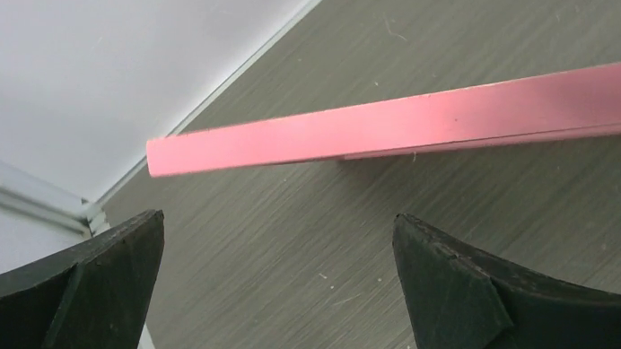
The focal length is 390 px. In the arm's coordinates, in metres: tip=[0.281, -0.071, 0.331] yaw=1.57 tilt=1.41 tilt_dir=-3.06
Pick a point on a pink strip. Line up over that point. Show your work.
Pink strip: at (596, 101)
Going straight down, the gripper lands at: (415, 326)
Gap right in the picture ≈ 0.115 m
Gap up in the picture ≈ 0.029 m
Picture right, in the arm's axes = (cos(yaw), sin(yaw)) = (cos(1.57), sin(1.57)) = (0.001, 1.000)
Picture up, in the arm's axes = (-sin(yaw), cos(yaw)) = (-1.000, 0.001)
Move = gap right × picture right + gap up × picture up = 0.115 × (0.001, 1.000) + 0.029 × (-1.000, 0.001) = (-0.029, 0.115) m
Goal = tip + move = (0.281, -0.071) + (-0.029, 0.115) = (0.252, 0.044) m
Distance to move = √((-0.029)² + 0.115²) = 0.119 m
Lined up already (within 0.02 m)? 0.119 ≥ 0.02, so no
